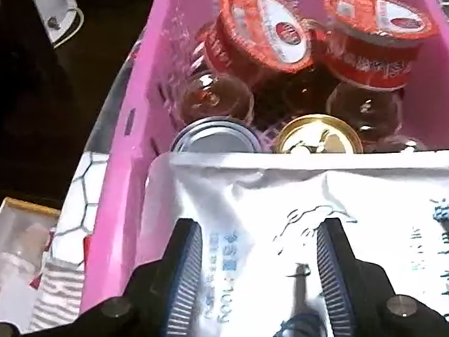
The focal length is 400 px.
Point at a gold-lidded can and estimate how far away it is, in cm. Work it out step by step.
Position in the image: (310, 134)
Opposite edges: (280, 133), (356, 133)
Span in the image = 356 - 280 = 76 px
Actual span ≈ 4.3 cm
Depth = focal length · actual span / span in the image = 400 · 4.3 / 76 = 22.6 cm
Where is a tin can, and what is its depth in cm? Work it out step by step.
Position in the image: (216, 134)
Opposite edges: (177, 134), (257, 134)
Span in the image = 257 - 177 = 80 px
Actual span ≈ 4.3 cm
Depth = focal length · actual span / span in the image = 400 · 4.3 / 80 = 21.5 cm
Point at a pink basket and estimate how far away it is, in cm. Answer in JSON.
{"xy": [448, 111], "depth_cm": 21.8}
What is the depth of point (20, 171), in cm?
72.1
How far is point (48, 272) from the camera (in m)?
0.230
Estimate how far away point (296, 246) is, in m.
0.159
